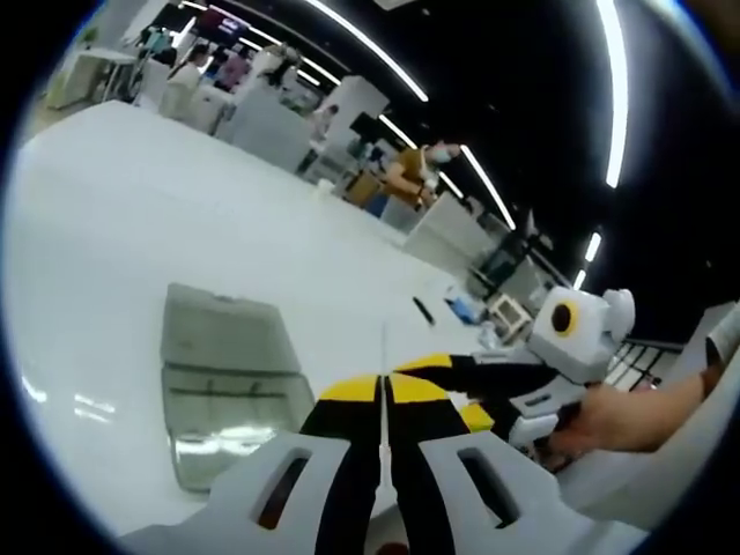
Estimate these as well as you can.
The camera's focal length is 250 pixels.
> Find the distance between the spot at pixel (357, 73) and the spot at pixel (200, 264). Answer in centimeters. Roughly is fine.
539
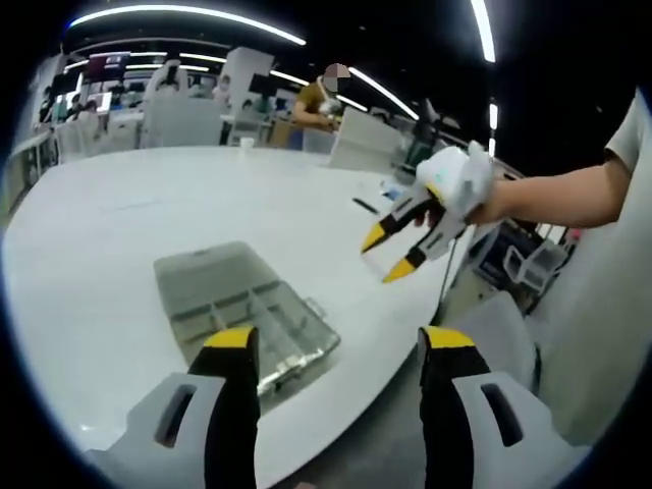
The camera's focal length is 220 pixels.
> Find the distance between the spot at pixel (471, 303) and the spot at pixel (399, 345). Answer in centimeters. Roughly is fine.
214
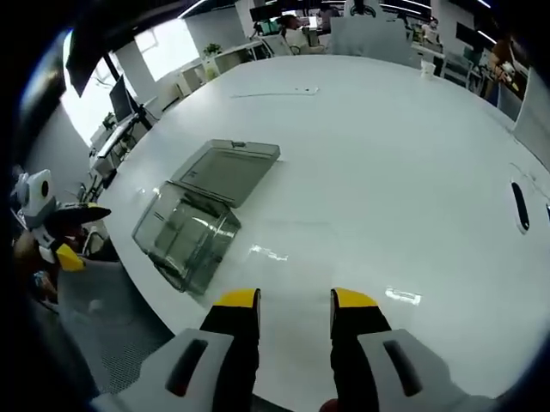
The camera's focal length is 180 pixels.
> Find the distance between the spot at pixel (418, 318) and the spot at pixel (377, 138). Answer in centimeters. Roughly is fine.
29
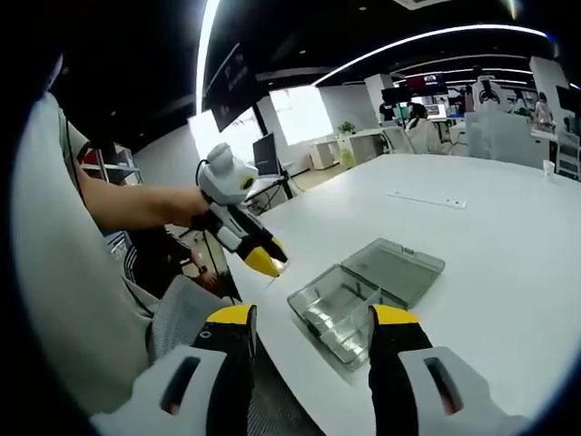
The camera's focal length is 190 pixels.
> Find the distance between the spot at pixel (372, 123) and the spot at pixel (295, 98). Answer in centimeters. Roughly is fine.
271
